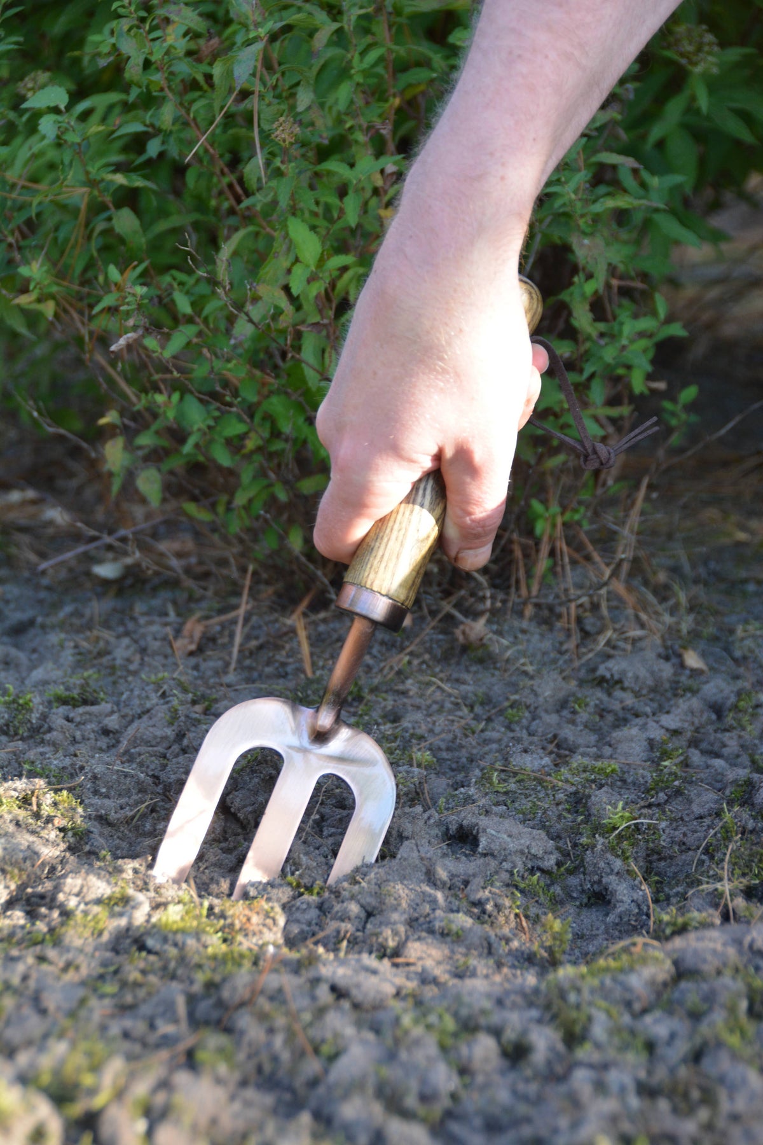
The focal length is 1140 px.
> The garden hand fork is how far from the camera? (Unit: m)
The distance from the camera to the garden hand fork is 0.438 m.
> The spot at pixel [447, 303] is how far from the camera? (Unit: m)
The distance from the camera to the spot at pixel [447, 303] is 0.367 m.
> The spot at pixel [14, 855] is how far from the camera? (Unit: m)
The distance from the camera to the spot at pixel [14, 855] is 0.392 m.
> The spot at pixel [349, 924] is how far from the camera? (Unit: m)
The distance from the camera to the spot at pixel [349, 924] is 0.381 m.
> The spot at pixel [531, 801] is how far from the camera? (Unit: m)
The distance from the camera to the spot at pixel [531, 801] is 0.449 m.
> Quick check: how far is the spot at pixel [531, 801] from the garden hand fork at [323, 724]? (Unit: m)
The spot at pixel [531, 801] and the garden hand fork at [323, 724] are 0.088 m apart.
